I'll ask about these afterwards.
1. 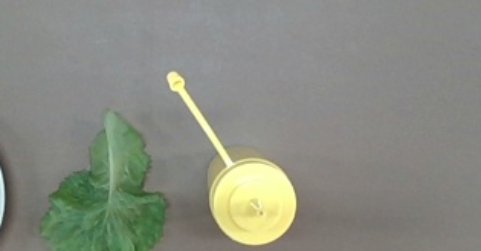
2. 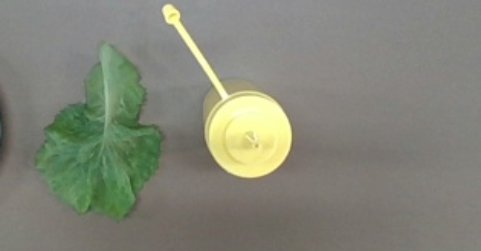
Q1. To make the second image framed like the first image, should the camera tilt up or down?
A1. Up.

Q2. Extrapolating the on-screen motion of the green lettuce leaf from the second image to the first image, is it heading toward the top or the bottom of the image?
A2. The bottom.

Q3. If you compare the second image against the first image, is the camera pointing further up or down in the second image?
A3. Down.

